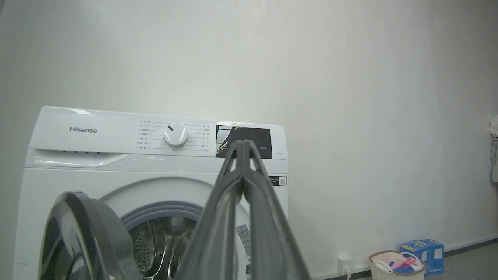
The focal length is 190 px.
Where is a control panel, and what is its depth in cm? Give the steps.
Location: (167, 136)
Opposite edges: (157, 154), (160, 115)
Apparent size = sqrt((160 - 157)^2 + (154 - 115)^2) = 39 px
Real size: about 9.7 cm
Depth = focal length * real size / apparent size = 190 * 9.7 / 39 = 47.3 cm
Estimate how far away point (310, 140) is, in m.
1.144
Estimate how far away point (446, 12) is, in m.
1.447
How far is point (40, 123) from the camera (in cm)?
38.8
